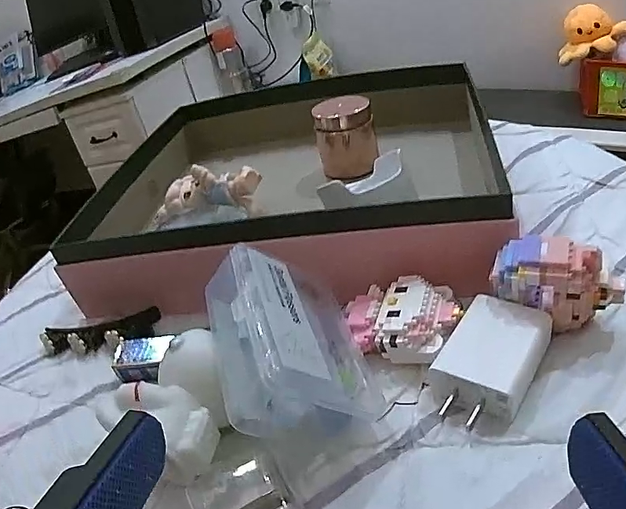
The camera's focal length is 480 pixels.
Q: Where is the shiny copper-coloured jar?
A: It is inside the open pink box with the dark rim.
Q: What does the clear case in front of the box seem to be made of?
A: Transparent plastic.
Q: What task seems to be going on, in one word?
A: Tidying.
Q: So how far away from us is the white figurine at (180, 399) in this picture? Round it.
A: approx. 19 cm
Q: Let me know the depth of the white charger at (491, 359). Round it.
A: approx. 19 cm
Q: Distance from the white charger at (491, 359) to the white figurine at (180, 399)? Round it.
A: approx. 13 cm
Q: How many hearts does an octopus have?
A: An octopus has three hearts.
